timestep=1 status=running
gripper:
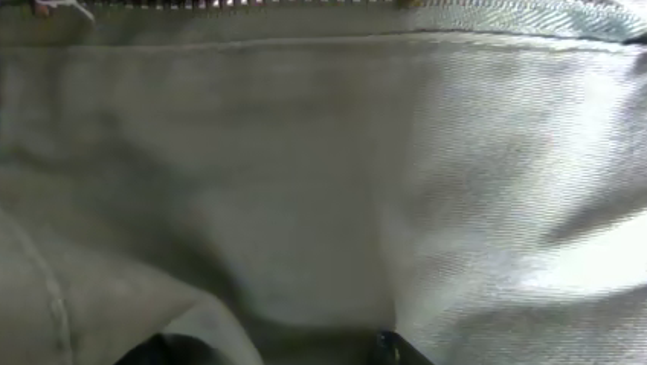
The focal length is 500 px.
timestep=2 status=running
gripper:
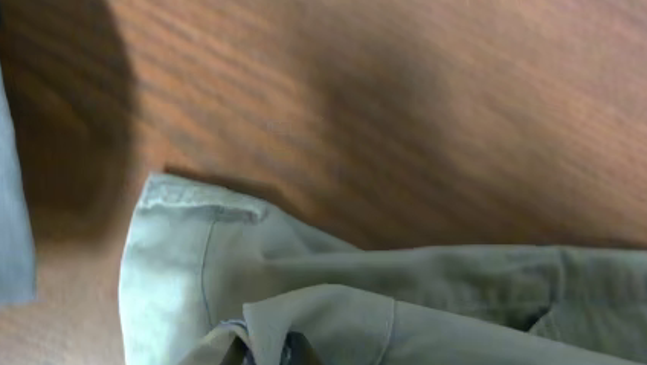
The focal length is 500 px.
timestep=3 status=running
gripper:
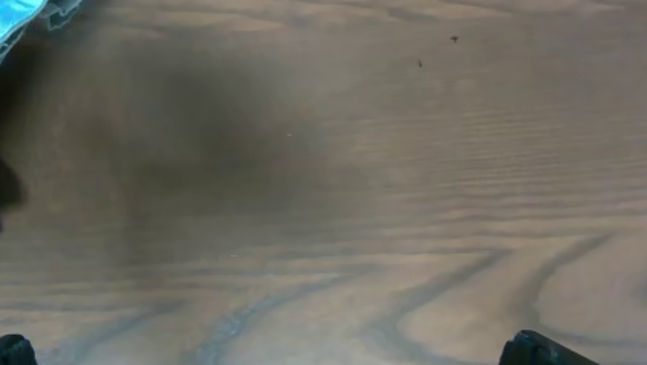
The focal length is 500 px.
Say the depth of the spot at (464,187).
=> around 35.4 cm
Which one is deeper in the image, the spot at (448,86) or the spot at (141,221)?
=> the spot at (448,86)
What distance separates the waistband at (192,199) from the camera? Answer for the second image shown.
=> around 20.9 cm
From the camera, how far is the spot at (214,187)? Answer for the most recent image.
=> around 31.4 cm
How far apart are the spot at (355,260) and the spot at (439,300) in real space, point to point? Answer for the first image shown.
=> around 2.0 cm
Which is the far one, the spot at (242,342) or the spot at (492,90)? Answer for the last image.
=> the spot at (492,90)
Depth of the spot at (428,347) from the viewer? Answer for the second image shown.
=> around 20.1 cm
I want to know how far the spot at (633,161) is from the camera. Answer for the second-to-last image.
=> around 27.2 cm
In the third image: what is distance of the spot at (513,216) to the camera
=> around 35.7 cm
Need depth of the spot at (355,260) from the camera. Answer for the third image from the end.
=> around 10.1 cm
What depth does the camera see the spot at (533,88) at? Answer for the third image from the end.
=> around 10.5 cm
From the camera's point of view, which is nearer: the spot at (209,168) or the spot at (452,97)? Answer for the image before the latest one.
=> the spot at (209,168)
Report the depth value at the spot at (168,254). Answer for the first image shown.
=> around 9.4 cm
